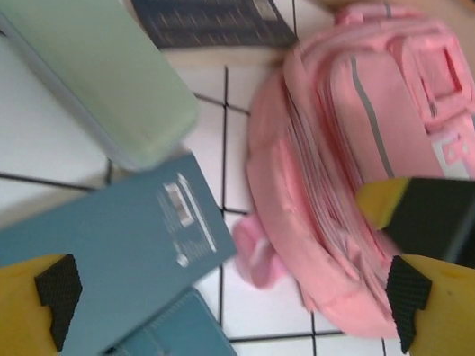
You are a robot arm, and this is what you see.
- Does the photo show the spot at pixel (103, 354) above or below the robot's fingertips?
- below
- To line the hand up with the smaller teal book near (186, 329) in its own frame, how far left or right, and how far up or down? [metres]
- left by 0.030 metres, then down by 0.146 metres
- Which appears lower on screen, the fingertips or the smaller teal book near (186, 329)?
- the smaller teal book near (186, 329)
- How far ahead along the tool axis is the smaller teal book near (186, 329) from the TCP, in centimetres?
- 8.8 centimetres
